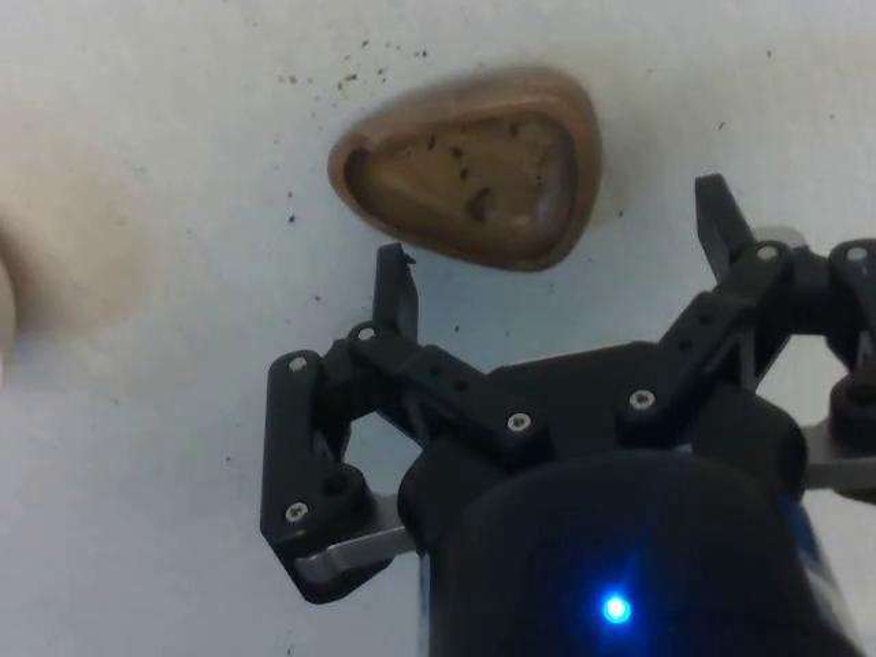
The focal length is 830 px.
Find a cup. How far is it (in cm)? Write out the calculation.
Location: (474, 166)
Opposite edges: (329, 169), (600, 169)
Size in the image = 600 - 329 = 271 px
Real size ~ 9.6 cm
Distance = focal length * real size / size in the image = 830 * 9.6 / 271 = 29.4 cm
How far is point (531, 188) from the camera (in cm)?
30.4
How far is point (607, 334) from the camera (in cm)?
36.5
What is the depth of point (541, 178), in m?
0.300
